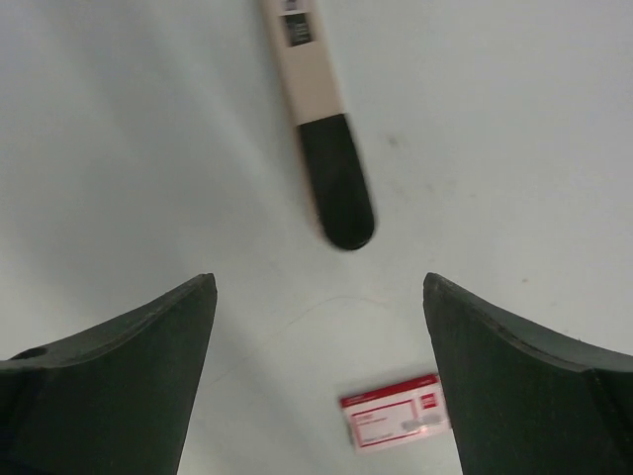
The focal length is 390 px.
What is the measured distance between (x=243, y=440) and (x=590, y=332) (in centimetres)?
26.4

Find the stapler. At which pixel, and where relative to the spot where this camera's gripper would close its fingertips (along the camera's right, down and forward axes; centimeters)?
(321,129), offset (0.4, -7.2, 6.4)

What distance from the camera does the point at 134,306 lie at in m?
0.259

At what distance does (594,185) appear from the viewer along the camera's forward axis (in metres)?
0.261

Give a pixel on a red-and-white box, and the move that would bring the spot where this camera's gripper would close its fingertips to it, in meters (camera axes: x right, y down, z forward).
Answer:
(396, 424), offset (0.059, 0.124, 0.124)

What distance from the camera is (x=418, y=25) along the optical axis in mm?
246

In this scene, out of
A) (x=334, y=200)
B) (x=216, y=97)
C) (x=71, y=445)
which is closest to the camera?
(x=71, y=445)

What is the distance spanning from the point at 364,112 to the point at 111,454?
22.6cm

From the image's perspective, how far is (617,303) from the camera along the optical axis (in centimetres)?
27.3

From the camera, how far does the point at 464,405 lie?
10.6cm

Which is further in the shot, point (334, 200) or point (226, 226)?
point (226, 226)

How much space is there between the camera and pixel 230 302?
26.2 centimetres

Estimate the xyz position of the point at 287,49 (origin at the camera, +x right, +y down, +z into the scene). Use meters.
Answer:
(-0.016, -0.099, 0.214)

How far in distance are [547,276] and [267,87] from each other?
23.4 cm

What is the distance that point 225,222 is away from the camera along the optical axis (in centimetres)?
25.6

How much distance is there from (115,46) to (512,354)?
27.6 centimetres

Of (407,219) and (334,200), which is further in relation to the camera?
(407,219)

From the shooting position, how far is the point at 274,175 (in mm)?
254

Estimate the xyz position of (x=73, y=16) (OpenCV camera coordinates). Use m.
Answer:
(-0.152, -0.132, 0.242)
